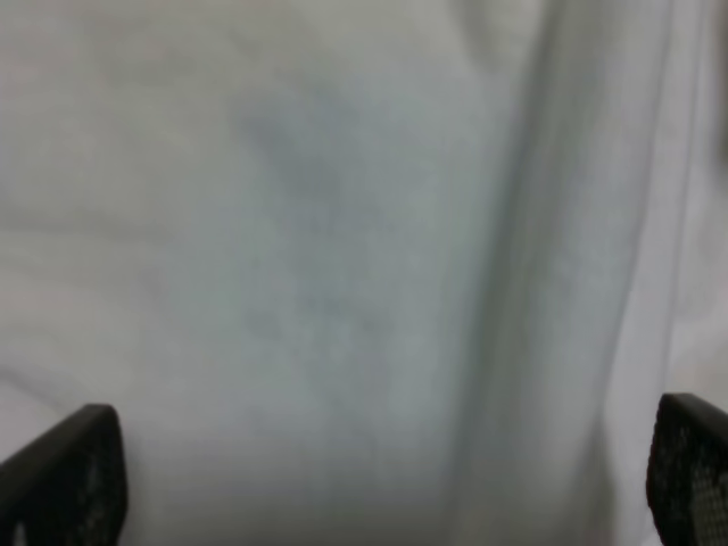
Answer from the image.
The distance from the camera to pixel (174,256) is one hundred forty-three millimetres.
Pixel (530,141) appears at a camera distance of one hundred forty-two millimetres.
Of pixel (73,515) and pixel (313,42), the more distant from the viewpoint is pixel (313,42).
In the real scene, pixel (73,515) and pixel (313,42) are separated by ninety-seven millimetres, point to point.
The camera sees pixel (148,295) at a depth of one hundred forty-three millimetres.
Pixel (661,286) appears at a camera distance of one hundred forty-one millimetres.
The distance from the camera to pixel (395,236) is one hundred forty-seven millimetres.
